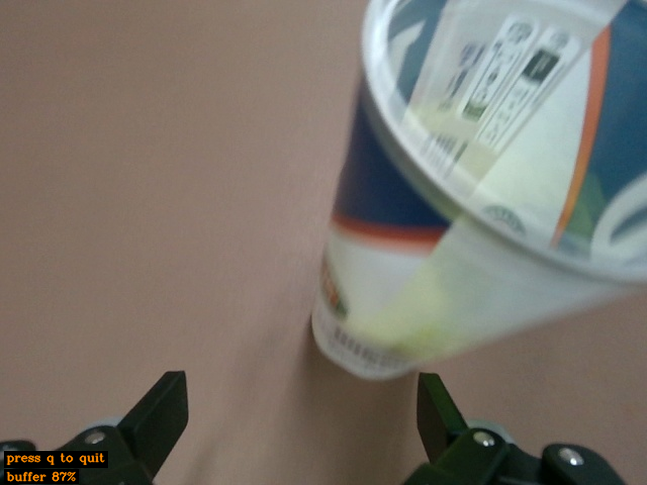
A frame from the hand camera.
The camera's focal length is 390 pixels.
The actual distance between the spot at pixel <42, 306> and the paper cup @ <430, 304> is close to 9.4 inches.
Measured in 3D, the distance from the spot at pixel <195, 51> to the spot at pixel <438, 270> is 12.4 inches.
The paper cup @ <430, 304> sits 4.7 inches from the camera.
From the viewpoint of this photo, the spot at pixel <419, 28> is 5.2 inches away.
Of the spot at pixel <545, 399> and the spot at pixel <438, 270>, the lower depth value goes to the spot at pixel <438, 270>.
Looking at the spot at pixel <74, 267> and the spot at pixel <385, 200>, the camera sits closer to the spot at pixel <385, 200>.
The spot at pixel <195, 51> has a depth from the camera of 13.0 inches.
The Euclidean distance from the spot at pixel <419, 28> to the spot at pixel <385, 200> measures 2.7 inches.
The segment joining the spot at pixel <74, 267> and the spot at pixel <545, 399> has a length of 12.1 inches.
